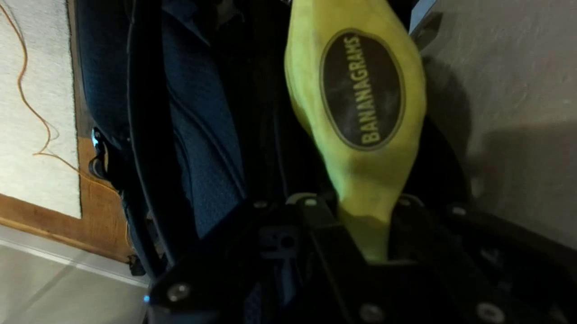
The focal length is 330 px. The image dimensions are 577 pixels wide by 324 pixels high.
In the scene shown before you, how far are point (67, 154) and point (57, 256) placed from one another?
0.920 m

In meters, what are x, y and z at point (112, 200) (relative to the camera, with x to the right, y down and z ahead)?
(-0.995, 0.208, 1.849)

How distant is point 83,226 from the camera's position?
205.0 cm

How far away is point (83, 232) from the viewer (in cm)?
209.9

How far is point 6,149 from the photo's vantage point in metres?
1.628

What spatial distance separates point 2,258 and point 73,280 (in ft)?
1.375

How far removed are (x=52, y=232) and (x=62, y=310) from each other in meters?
0.490

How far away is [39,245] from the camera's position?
2.115 m

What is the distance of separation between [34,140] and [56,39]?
2.026 feet

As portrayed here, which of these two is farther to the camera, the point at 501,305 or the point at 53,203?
the point at 53,203

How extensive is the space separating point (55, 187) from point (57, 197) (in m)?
0.100

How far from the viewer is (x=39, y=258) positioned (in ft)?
6.874

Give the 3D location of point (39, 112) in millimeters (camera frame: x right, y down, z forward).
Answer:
(-1087, -221, 1438)

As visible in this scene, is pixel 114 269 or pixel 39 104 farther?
pixel 114 269

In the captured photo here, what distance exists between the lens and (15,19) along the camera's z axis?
1.154 meters

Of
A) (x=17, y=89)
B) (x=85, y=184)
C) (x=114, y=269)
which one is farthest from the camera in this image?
(x=114, y=269)

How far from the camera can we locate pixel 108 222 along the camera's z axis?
200.1cm

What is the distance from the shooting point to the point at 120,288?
219.3 centimetres

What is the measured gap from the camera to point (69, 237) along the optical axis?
215.4 centimetres

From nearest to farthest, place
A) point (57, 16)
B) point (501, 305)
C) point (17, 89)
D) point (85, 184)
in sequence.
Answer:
point (501, 305) → point (57, 16) → point (17, 89) → point (85, 184)

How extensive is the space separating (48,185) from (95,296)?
2.640 ft

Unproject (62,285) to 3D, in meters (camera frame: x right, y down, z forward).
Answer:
(-1.425, 0.768, 2.076)
